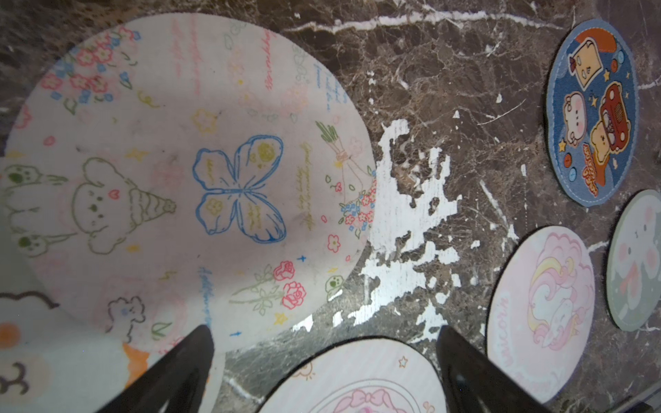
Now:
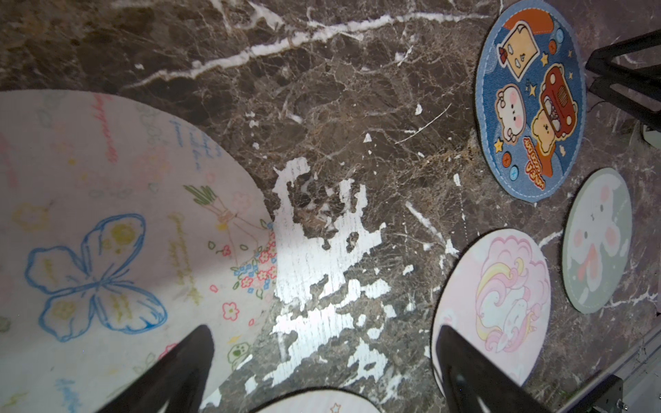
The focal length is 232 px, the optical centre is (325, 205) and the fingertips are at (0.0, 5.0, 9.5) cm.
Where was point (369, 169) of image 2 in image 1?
[454, 143]
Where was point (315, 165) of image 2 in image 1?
[413, 129]
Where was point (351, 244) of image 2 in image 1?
[432, 208]
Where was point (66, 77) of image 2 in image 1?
[246, 13]
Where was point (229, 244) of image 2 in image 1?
[341, 181]
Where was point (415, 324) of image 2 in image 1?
[475, 299]
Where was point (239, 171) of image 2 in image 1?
[357, 119]
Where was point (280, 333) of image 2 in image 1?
[366, 276]
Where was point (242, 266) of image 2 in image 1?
[348, 204]
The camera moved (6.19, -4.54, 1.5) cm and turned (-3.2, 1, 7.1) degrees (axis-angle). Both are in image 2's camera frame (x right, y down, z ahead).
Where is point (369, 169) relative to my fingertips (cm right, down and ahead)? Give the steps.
In image 1: (454, 143)
Lens distortion: small
Corrected for the turn = (454, 143) rotated by (3.2, -1, -7.1) degrees = (442, 114)
Shift in x = 442 - 369 = 73 px
Pixels from centre = 442 - 325 = 117 px
Depth = (focal length * move right - pixels from centre * move ahead) / shift = (232 * 6.19 - 117 * 1.5) / 73 = (1436.08 - 175.5) / 73 = 1260.58 / 73 = 17.3 cm
Right of the camera ≈ 3.3 cm
Down from the camera ≈ -2.5 cm
From the fingertips = (right, down, depth) - fingertips = (3.3, -2.5, 17.3) - (0.0, 5.0, 9.5) = (3.3, -7.5, 7.8) cm
Between the fingers? no
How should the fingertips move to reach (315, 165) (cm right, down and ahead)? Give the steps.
In image 1: (413, 129)
Lens distortion: small
Corrected for the turn = (413, 129) rotated by (3.2, -1, -7.1) degrees = (399, 105)
Shift in x = 399 - 315 = 84 px
Pixels from centre = 399 - 325 = 74 px
Depth = (focal length * move right - pixels from centre * move ahead) / shift = (232 * 6.19 - 74 * 1.5) / 84 = (1436.08 - 111) / 84 = 1325.08 / 84 = 15.8 cm
Right of the camera ≈ -0.7 cm
Down from the camera ≈ -2.5 cm
From the fingertips = (right, down, depth) - fingertips = (-0.7, -2.5, 15.8) - (0.0, 5.0, 9.5) = (-0.7, -7.5, 6.3) cm
Between the fingers? no
